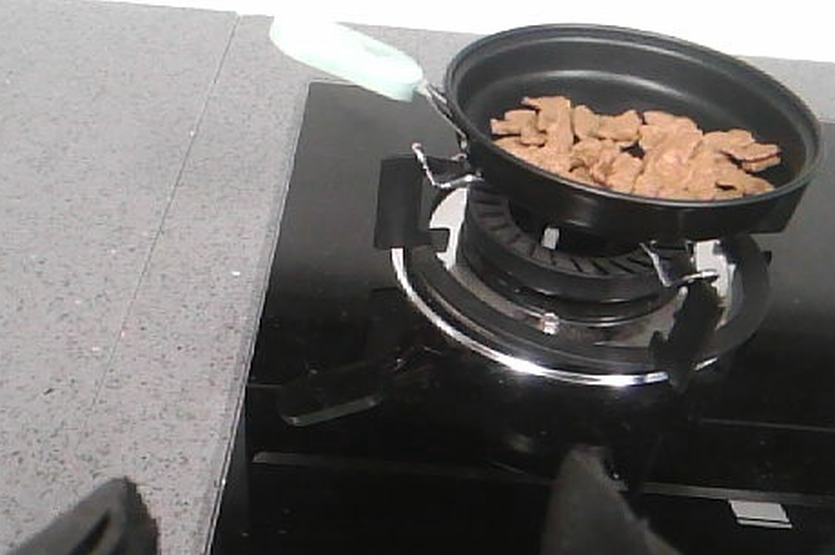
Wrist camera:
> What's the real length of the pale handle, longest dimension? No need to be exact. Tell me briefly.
I'd say 0.06m.
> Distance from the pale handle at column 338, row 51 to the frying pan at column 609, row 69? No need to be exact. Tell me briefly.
0.17m
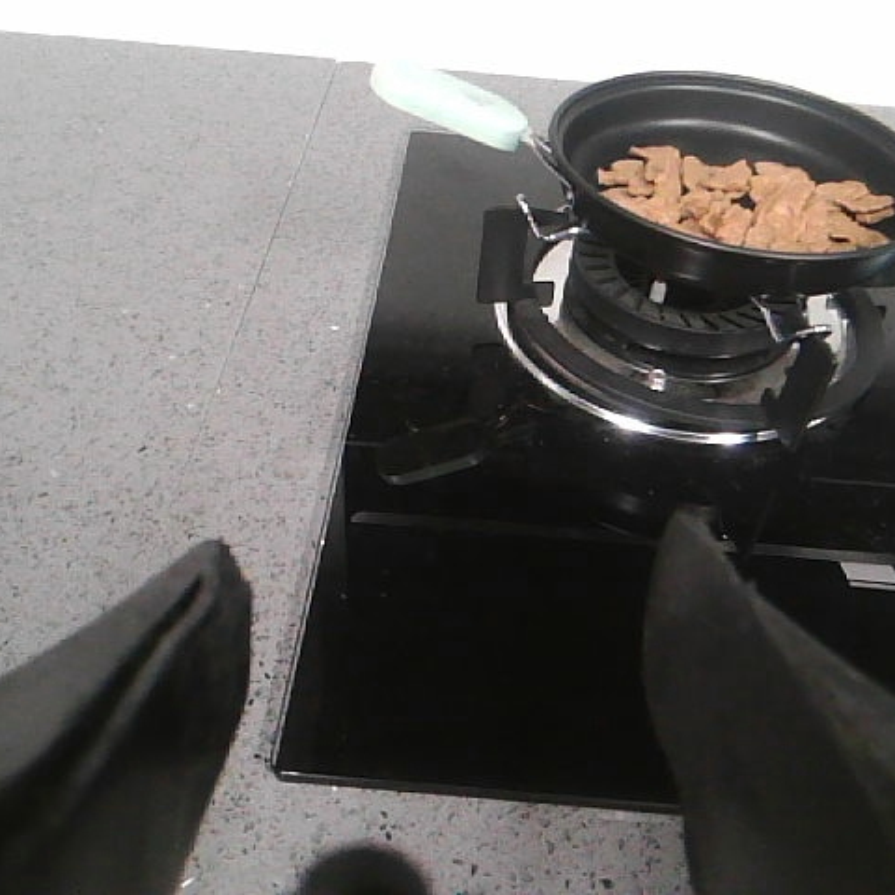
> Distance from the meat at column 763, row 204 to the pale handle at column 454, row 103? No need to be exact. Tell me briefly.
0.14m
